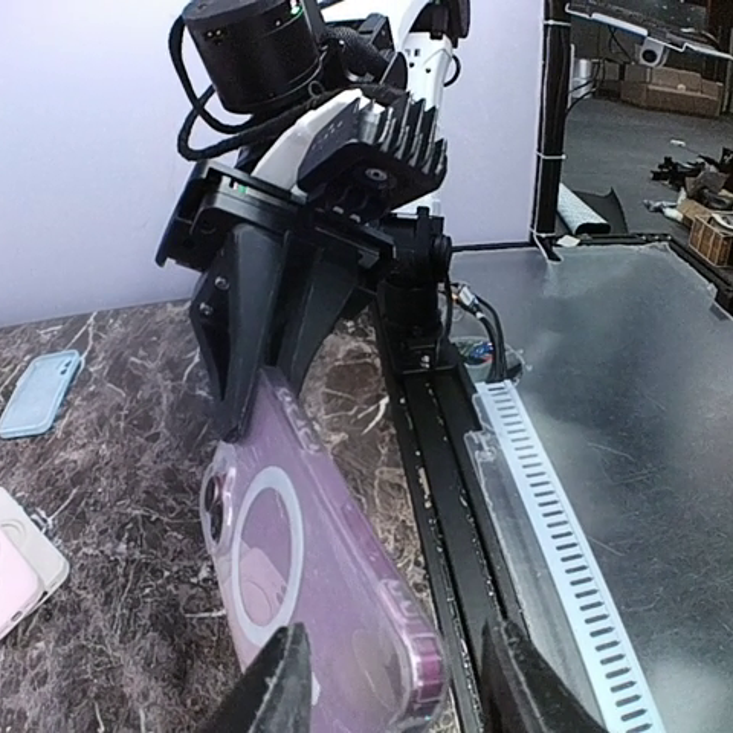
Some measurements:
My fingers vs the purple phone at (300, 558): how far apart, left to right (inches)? left 1.0
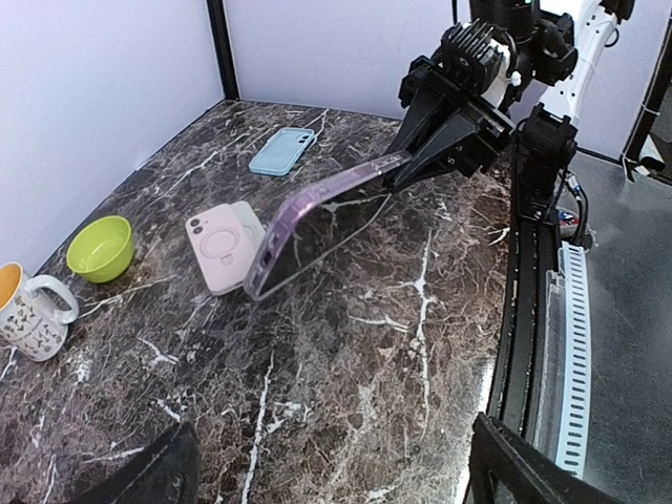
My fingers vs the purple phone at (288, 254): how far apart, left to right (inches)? left 1.0
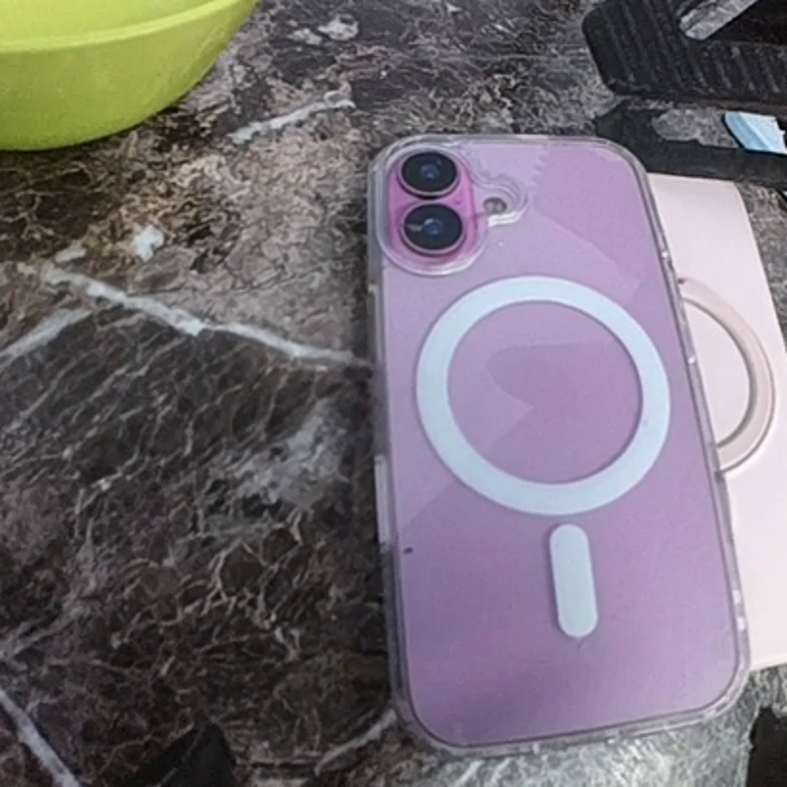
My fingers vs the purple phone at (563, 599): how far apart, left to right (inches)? right 0.6
